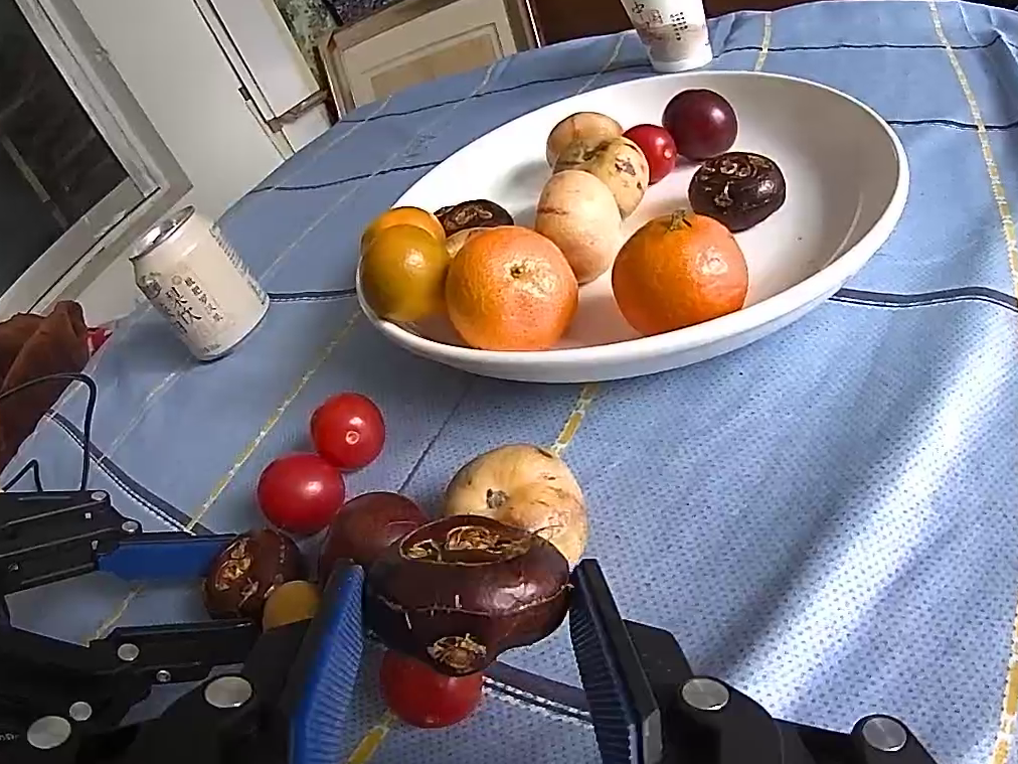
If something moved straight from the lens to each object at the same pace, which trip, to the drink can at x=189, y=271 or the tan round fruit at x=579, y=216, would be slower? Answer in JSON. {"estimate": "the drink can"}
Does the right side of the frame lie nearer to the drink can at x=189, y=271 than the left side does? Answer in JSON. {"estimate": "no"}
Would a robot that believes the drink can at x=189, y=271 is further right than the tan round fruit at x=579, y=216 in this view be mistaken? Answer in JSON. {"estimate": "yes"}
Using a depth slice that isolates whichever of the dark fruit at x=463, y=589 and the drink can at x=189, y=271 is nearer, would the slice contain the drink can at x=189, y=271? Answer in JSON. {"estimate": "no"}
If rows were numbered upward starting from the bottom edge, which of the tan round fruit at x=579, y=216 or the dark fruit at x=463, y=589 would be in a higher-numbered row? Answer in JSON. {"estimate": "the tan round fruit"}
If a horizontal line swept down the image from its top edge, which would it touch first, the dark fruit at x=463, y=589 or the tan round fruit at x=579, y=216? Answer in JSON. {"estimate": "the tan round fruit"}
